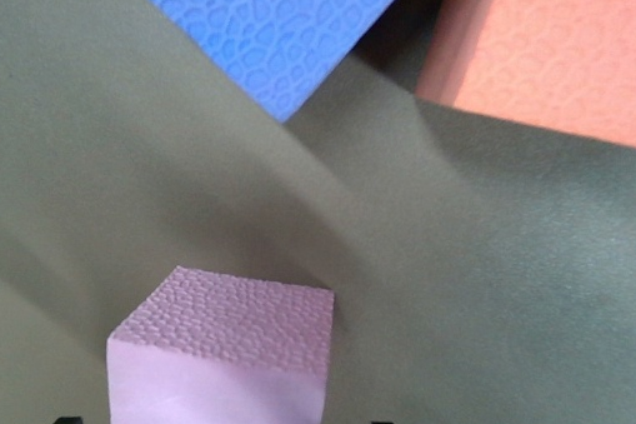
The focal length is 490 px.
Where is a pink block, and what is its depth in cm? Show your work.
Position in the image: (219, 363)
Opposite edges: (110, 391), (319, 422)
Size in the image = sqrt((319 - 110)^2 + (422 - 391)^2) = 211 px
Physical size ≈ 5.8 cm
Distance from the camera = focal length * physical size / size in the image = 490 * 5.8 / 211 = 13.5 cm
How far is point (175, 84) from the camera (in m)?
0.160
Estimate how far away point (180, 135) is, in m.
0.166
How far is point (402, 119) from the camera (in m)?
0.153
